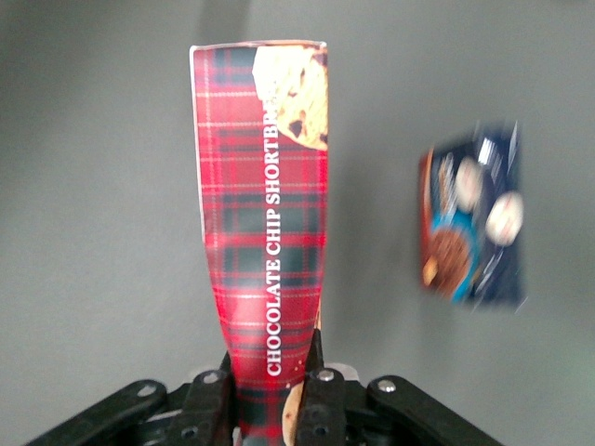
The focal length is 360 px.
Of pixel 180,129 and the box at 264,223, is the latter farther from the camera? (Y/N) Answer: N
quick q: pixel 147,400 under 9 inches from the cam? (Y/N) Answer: Y
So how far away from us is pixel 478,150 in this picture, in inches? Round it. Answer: 13 inches
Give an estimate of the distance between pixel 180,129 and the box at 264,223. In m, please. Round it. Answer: 0.32 metres
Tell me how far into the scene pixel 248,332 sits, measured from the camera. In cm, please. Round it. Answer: 11 centimetres
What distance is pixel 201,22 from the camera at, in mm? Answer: 394 millimetres
